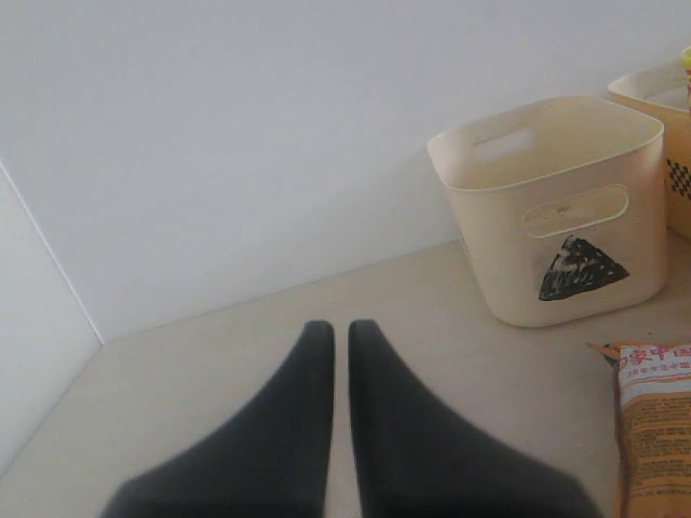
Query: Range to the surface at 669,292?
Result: 466 millimetres
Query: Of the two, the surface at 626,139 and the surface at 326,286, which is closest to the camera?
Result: the surface at 626,139
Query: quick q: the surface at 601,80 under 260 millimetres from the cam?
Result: no
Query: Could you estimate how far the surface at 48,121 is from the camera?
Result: 643 millimetres
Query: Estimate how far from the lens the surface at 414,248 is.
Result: 706 millimetres
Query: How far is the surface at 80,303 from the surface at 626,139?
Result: 701 millimetres
